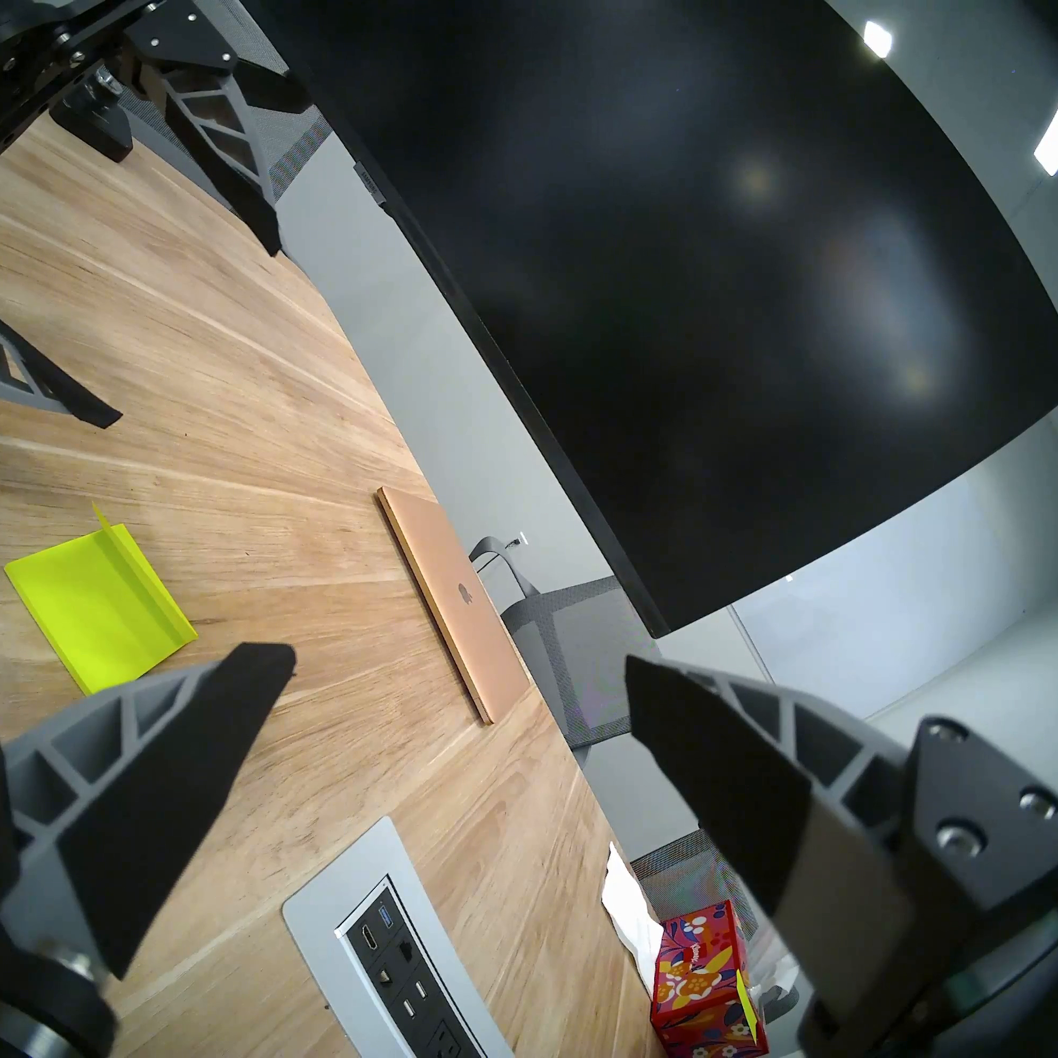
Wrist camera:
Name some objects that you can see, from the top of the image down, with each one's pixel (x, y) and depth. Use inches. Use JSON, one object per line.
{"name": "gray mesh chair", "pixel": [286, 142], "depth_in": 40.3}
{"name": "yellow sticky note", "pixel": [98, 601], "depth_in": 9.5}
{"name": "gray mesh chair", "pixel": [575, 642], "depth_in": 53.3}
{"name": "rose gold laptop", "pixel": [485, 654], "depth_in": 25.3}
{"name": "gray mesh chair", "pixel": [688, 873], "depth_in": 30.1}
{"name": "white tissue", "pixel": [622, 897], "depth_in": 25.2}
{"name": "power outlet panel", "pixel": [366, 928], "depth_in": 10.9}
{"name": "white tissue", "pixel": [785, 972], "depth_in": 20.2}

